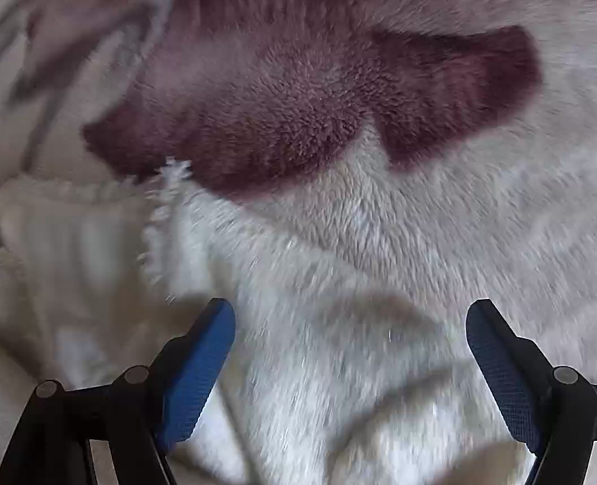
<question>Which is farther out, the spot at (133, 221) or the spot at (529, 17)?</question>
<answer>the spot at (133, 221)</answer>
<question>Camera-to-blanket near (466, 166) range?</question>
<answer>111 mm</answer>
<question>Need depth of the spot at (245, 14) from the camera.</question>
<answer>126 mm</answer>
